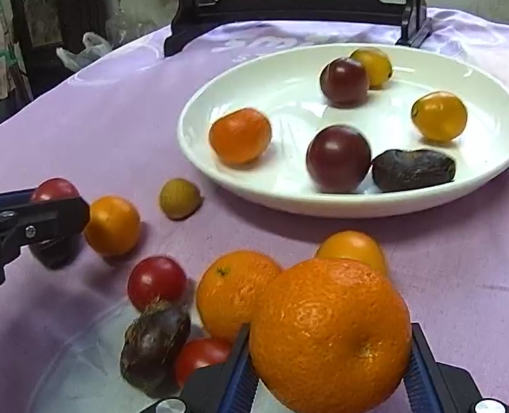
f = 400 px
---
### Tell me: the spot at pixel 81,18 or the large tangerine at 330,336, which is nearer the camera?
That's the large tangerine at 330,336.

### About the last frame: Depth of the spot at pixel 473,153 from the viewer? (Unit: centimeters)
The spot at pixel 473,153 sits about 24.1 cm away.

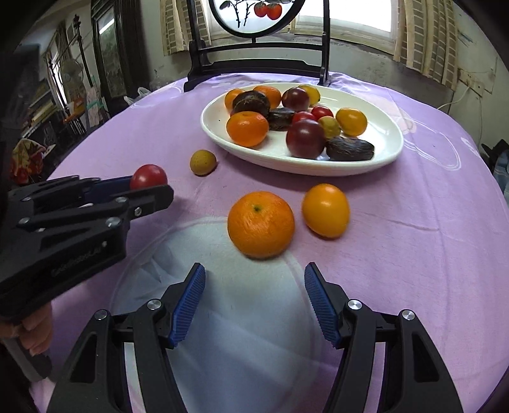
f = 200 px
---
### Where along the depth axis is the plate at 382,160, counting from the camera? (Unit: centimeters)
I'd say 13.6 cm.

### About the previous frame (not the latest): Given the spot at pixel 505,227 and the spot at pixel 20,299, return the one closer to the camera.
The spot at pixel 505,227 is closer to the camera.

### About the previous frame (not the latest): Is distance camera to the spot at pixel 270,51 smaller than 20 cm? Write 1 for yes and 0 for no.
0

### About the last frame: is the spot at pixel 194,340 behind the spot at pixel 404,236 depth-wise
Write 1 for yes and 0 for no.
0

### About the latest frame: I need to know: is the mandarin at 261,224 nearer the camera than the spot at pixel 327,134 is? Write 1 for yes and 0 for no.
1

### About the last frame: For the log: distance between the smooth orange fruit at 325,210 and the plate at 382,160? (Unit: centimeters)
Estimated: 7.5 cm.

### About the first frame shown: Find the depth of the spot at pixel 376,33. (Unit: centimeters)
Roughly 46.5 cm from the viewpoint.

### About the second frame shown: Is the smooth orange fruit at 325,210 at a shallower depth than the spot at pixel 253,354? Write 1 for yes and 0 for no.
0

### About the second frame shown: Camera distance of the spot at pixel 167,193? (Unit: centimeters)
Maybe 13.1 cm.

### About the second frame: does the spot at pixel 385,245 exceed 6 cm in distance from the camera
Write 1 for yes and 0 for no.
1

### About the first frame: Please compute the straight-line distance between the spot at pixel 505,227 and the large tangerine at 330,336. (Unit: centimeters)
~16.9 cm

